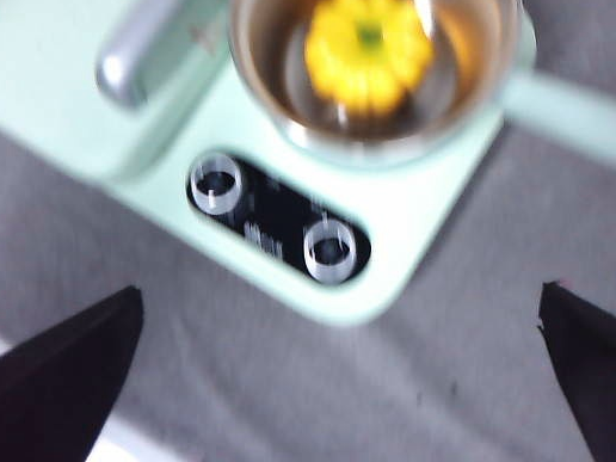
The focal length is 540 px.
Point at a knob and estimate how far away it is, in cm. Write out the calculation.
Pixel: (328, 240)
Endpoints: (330, 220), (330, 283)
Apparent size = 283 − 220 = 63 px
True size ≈ 4.0 cm
Distance = focal length × true size ÷ apparent size = 540 × 4.0 ÷ 63 = 34.3 cm
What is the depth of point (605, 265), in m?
0.396
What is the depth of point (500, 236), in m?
0.403
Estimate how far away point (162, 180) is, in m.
0.364
